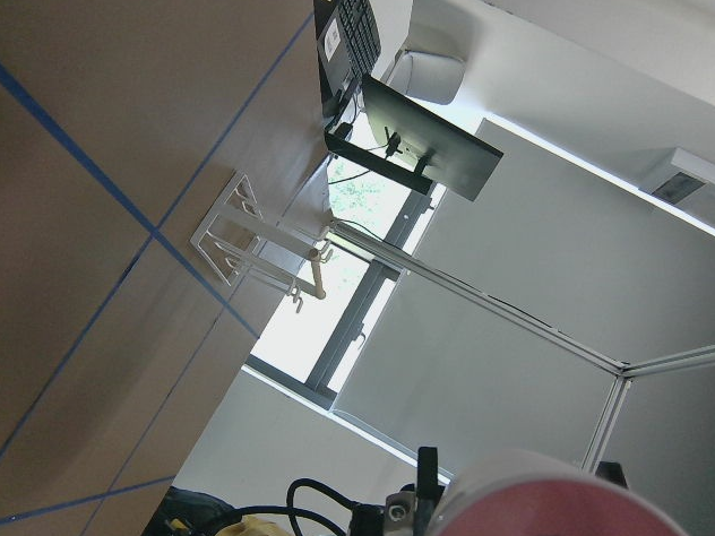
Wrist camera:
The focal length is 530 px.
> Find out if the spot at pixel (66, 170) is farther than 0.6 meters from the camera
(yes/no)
no
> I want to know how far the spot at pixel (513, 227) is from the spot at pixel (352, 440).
1.33 meters
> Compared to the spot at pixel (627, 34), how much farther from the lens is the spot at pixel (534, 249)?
0.57 meters
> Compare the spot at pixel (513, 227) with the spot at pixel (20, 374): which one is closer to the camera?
the spot at pixel (20, 374)
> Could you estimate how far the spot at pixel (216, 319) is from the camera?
1.04 meters
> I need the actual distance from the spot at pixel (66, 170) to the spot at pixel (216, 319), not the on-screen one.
0.60 meters
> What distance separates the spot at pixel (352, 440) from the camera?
2.41 meters
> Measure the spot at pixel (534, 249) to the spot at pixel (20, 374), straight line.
2.49 meters
